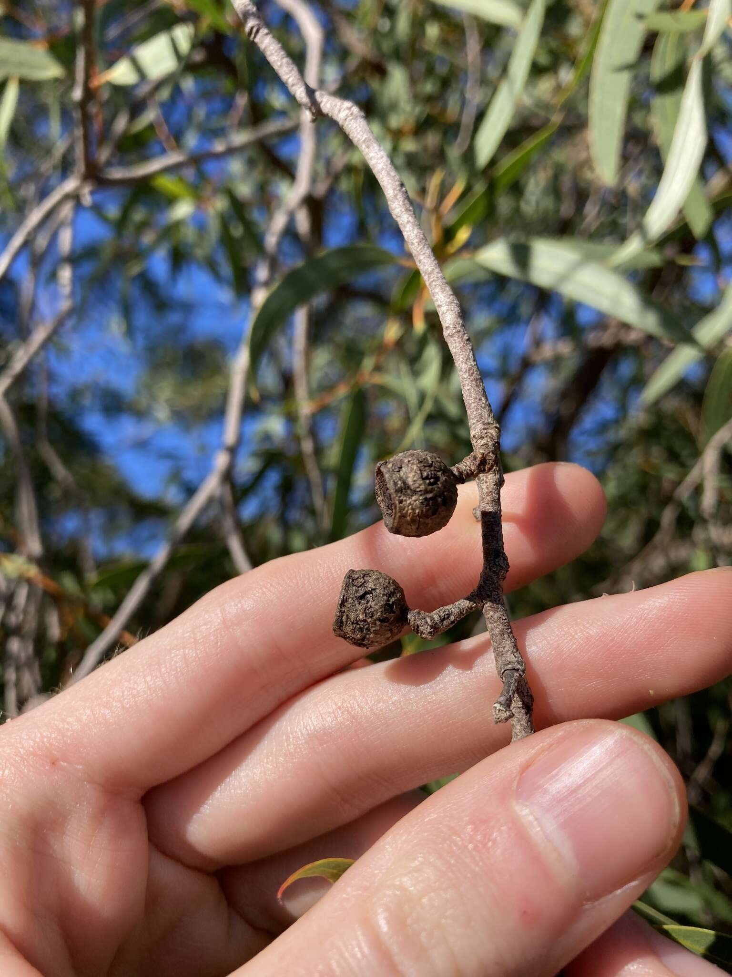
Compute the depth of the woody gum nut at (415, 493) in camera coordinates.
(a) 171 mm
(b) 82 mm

a

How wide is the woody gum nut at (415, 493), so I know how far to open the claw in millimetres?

12 mm.

